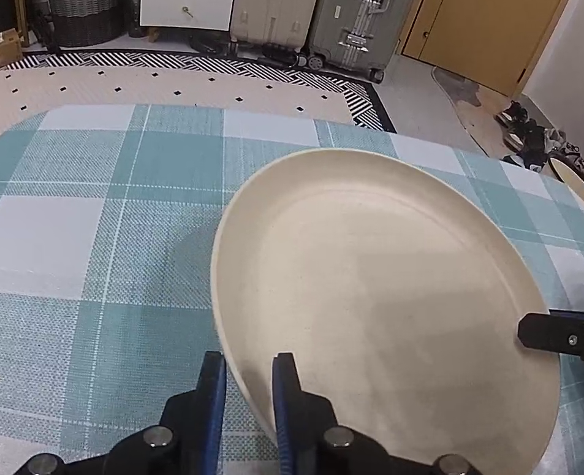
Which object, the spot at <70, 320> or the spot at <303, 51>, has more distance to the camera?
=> spot at <303, 51>
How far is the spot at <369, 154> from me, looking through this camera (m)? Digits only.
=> 0.222
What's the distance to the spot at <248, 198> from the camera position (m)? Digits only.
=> 0.175
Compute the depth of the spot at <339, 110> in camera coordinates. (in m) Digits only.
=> 1.528
